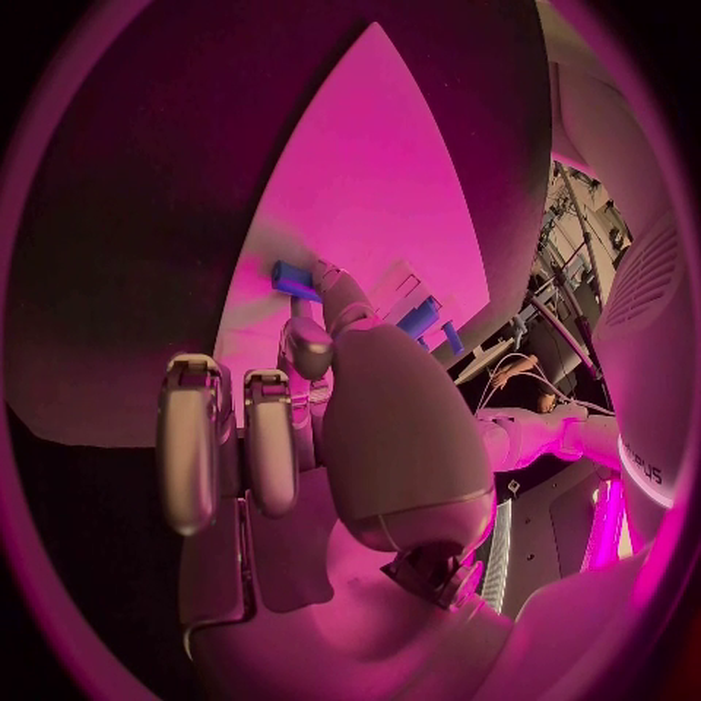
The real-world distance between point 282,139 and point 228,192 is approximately 3.1 centimeters.
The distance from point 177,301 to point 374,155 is 13.4 centimeters.
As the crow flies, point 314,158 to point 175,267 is 8.8 centimeters.
